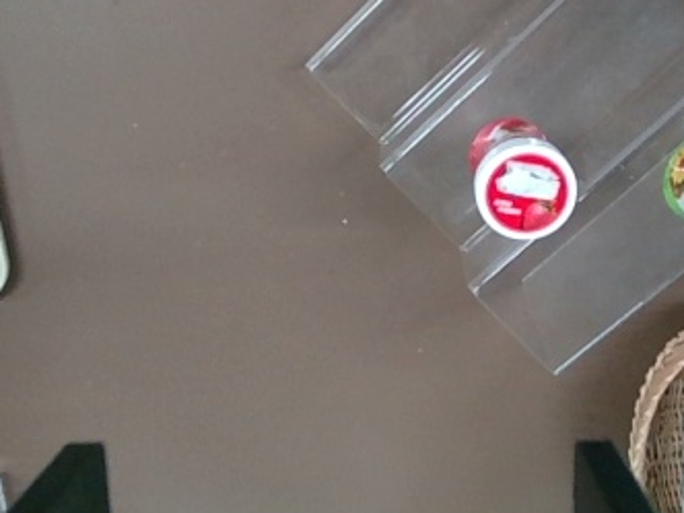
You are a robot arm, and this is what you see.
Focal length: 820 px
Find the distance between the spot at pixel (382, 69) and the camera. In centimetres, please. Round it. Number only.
58

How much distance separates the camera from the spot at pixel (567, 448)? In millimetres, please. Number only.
684

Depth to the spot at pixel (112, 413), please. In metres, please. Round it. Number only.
0.70

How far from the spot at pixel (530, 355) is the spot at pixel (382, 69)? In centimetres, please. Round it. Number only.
25

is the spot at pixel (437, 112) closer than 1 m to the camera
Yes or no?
yes

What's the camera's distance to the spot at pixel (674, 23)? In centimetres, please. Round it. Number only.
55

